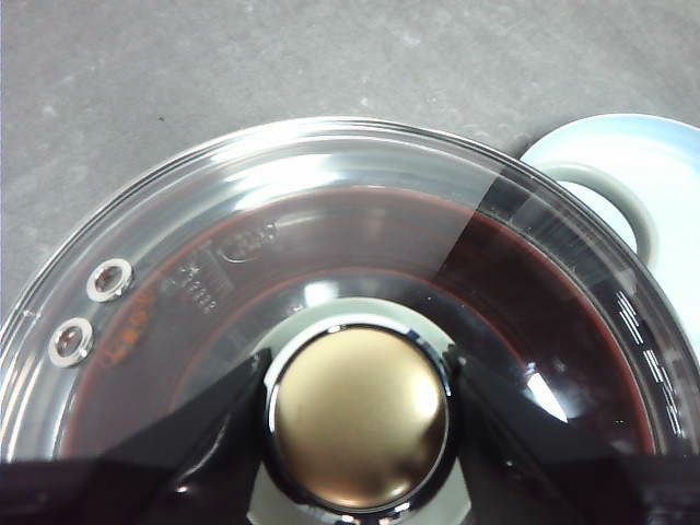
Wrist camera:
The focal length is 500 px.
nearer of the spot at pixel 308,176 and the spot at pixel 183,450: The spot at pixel 183,450.
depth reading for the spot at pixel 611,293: 17 cm.
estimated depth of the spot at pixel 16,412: 17 cm.
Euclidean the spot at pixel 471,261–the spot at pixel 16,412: 17 cm.
